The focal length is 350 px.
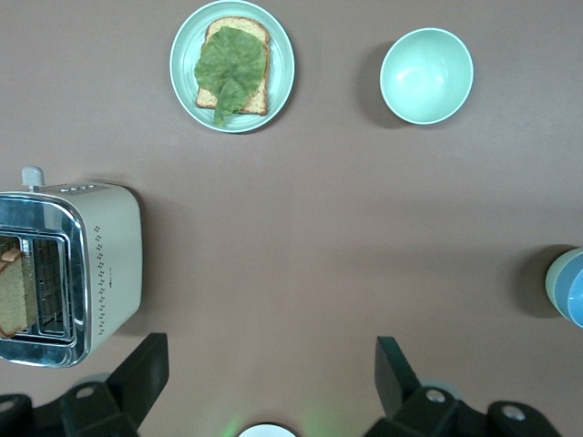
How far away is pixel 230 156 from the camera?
23.90 inches

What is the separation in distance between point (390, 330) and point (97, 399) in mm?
619

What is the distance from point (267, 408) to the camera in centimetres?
70.0

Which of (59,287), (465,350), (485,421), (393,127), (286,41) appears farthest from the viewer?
(465,350)

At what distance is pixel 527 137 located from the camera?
57.6 centimetres

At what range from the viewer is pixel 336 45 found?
564mm

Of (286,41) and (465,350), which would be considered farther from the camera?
(465,350)

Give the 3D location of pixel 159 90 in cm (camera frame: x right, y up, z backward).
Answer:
(-22.6, 22.2, -59.1)

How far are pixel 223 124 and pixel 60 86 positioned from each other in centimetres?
29.1

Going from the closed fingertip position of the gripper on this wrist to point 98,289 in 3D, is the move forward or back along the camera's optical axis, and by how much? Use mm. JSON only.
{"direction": "forward", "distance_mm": 336}

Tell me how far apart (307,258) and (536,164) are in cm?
41.6

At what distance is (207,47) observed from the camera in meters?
0.549

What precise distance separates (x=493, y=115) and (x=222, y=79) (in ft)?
1.444

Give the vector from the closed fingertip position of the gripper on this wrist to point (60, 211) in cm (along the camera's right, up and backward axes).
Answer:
(-29.2, 7.6, -28.9)

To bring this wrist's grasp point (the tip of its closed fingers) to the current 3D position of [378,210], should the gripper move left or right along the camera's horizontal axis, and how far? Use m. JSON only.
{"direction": "right", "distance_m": 0.156}

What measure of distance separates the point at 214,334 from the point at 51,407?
0.596m

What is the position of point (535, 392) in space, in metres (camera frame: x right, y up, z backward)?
(0.457, -0.323, -0.664)

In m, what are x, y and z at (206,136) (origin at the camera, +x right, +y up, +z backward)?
(-0.150, 0.148, -0.603)

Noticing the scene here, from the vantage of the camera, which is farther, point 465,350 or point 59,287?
point 465,350

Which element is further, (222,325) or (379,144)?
(222,325)

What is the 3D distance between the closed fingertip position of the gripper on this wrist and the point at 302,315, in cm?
50.5

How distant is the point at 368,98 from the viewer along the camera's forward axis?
1.894 ft

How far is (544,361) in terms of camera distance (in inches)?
25.65

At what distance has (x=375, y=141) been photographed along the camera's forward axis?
1.937 ft

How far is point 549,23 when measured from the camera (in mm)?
543

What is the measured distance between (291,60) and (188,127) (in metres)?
0.205

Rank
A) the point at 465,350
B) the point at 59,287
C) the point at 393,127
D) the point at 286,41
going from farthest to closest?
the point at 465,350, the point at 393,127, the point at 286,41, the point at 59,287
